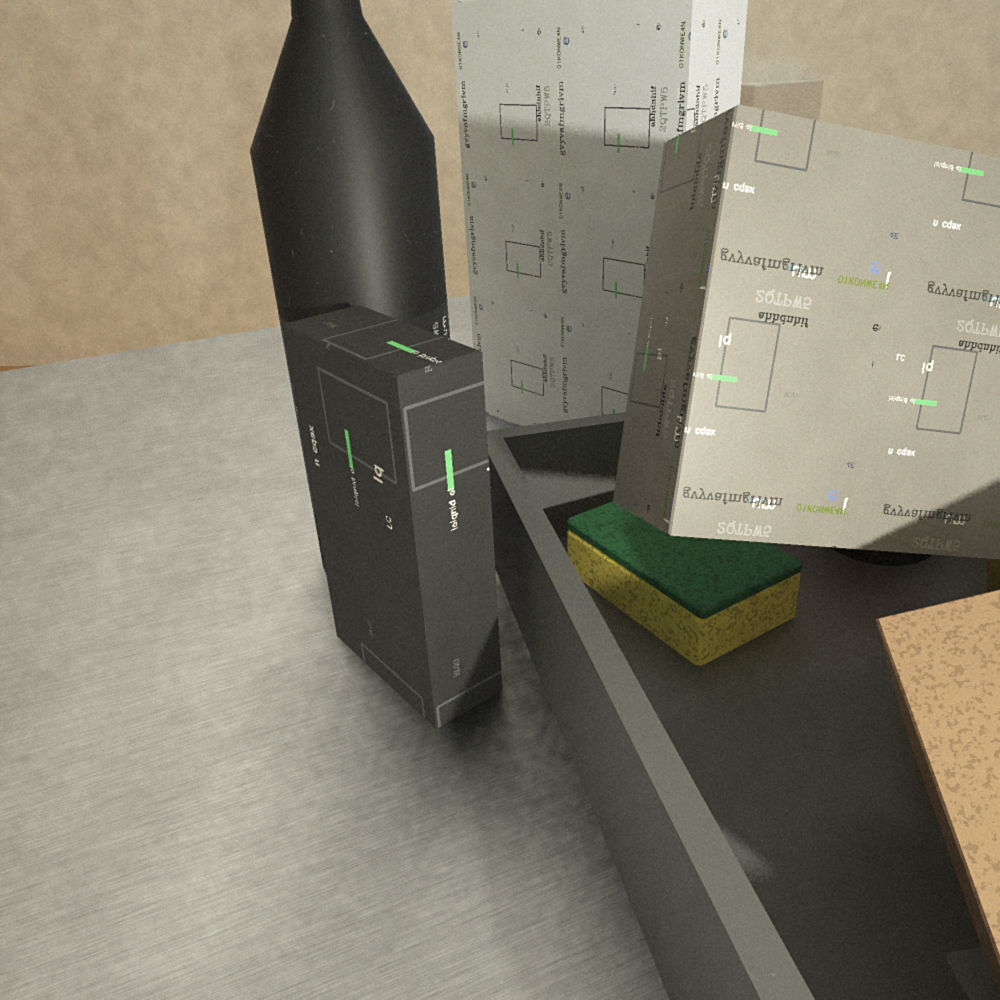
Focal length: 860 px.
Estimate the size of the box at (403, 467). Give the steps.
True size: about 18.6 cm
Edges: (377, 312), (448, 721)
Size in pixels = sqrt((448 - 377)^2 + (721 - 312)^2) = 415 px
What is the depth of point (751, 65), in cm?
277.8
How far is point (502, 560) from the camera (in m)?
0.476
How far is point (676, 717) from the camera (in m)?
0.387
